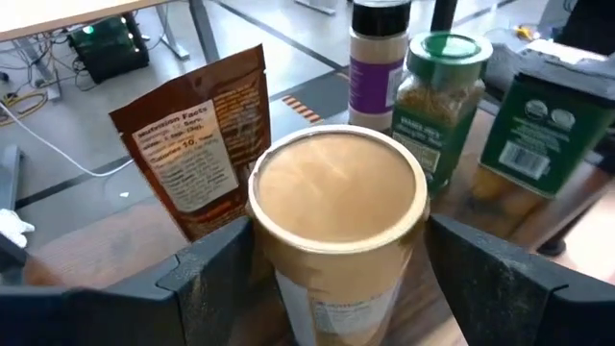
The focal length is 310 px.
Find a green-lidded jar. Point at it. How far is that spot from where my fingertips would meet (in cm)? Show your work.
Where the fingertips would meet: at (338, 230), depth ≈ 11.0 cm
Green-lidded jar: at (442, 101), depth ≈ 18.6 cm
Forward = object depth − fingertip depth = 18.6 − 11.0 = 7.6 cm
Right of the fingertips ≈ 7.0 cm
Down from the fingertips ≈ -6.3 cm
Total distance = √(forward² + right² + down²) = √(7.6² + 7.0² + (-6.3)²) = 12.1 cm
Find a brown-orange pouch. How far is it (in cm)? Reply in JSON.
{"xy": [201, 144], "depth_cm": 16.2}
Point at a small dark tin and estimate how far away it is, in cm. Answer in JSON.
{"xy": [548, 130], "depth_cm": 20.7}
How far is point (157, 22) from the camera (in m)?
3.140
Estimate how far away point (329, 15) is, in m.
3.174
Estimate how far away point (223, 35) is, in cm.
303.5
